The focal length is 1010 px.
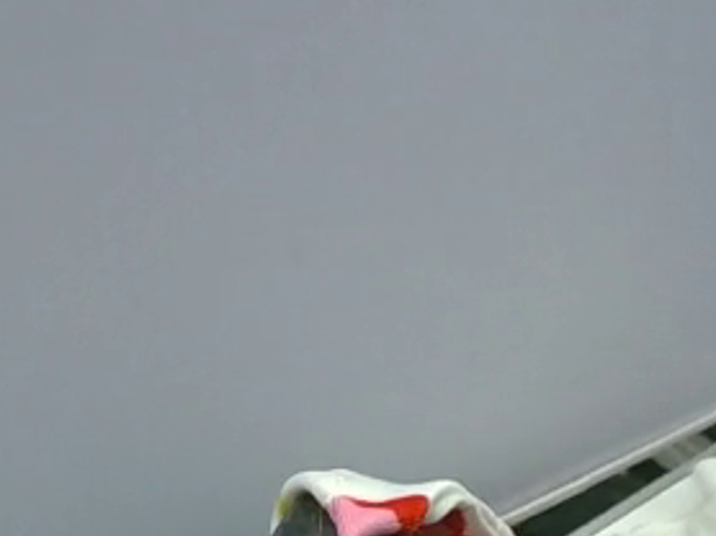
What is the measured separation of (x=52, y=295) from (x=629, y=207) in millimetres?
401

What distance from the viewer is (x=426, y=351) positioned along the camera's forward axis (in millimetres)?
686

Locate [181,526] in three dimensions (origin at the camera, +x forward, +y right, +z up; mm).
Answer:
(649, -116, -170)

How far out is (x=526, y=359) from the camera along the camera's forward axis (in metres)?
0.745

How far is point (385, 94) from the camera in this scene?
1.884ft

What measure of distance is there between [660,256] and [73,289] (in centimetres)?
44.1

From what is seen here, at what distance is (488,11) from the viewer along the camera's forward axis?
584 millimetres

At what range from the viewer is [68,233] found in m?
0.518

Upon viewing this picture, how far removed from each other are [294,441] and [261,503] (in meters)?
0.053

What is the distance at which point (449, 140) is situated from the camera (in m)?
0.612

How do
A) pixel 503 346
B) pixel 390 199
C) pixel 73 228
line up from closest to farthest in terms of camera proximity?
1. pixel 73 228
2. pixel 390 199
3. pixel 503 346

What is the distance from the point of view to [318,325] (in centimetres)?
62.8

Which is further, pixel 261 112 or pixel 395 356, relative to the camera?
pixel 395 356

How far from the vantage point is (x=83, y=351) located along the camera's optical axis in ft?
1.806

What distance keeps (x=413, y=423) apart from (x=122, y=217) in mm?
282

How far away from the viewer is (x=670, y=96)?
0.684 m

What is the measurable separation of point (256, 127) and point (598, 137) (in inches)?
9.66

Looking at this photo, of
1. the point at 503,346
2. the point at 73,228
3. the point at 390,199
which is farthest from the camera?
the point at 503,346

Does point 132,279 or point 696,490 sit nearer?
point 132,279

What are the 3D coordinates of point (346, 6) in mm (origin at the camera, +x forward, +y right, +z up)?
(541, -6, 133)

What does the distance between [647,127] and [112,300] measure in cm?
37.1

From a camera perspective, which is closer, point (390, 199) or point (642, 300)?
point (390, 199)

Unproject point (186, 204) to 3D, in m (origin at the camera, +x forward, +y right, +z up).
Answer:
(0.543, -0.090, 0.032)
